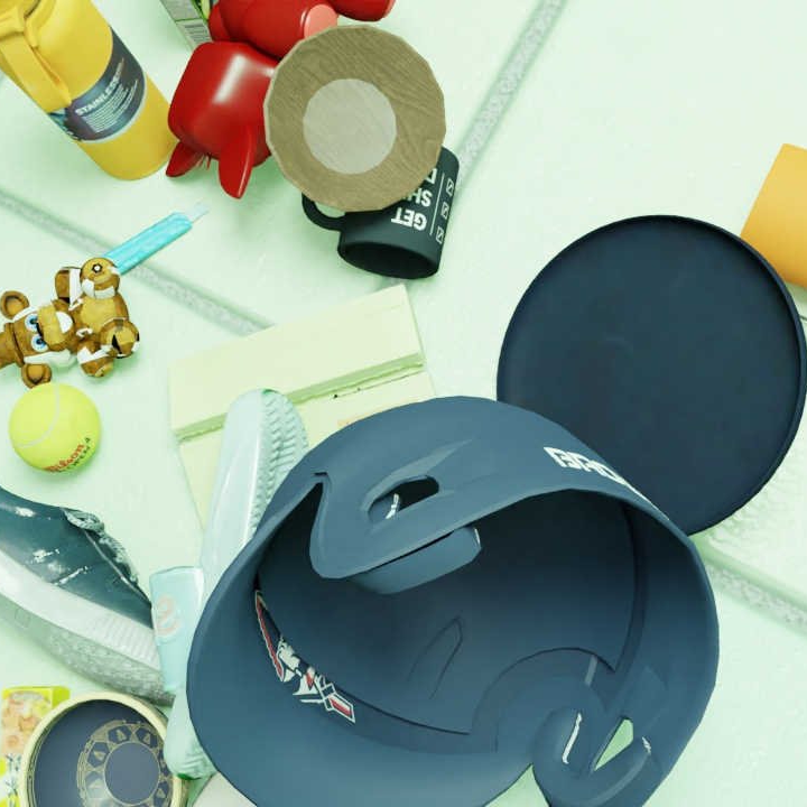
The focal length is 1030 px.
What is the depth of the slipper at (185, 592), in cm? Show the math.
Edges: (274, 389), (165, 762)
Real size across the line of sight ≈ 24.7 cm
Size in the image = √((274 - 165)² + (762 - 389)²) = 389 px
Depth = focal length · real size / size in the image = 1030 · 24.7 / 389 = 65.4 cm
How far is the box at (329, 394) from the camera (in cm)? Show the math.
Edges: (175, 438), (424, 354)
Real size across the line of sight ≈ 18.3 cm
Size in the image = √((424 - 175)² + (438 - 354)²) = 263 px
Depth = focal length · real size / size in the image = 1030 · 18.3 / 263 = 71.7 cm
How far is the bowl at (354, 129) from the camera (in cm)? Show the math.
Edges: (354, 24), (354, 211)
Real size across the line of sight ≈ 12.0 cm
Size in the image = 211 - 24 = 187 px
Depth = focal length · real size / size in the image = 1030 · 12.0 / 187 = 66.1 cm
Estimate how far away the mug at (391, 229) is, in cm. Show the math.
Edges: (301, 203), (453, 203)
Real size across the line of sight ≈ 10.4 cm
Size in the image = 453 - 301 = 152 px
Depth = focal length · real size / size in the image = 1030 · 10.4 / 152 = 70.5 cm
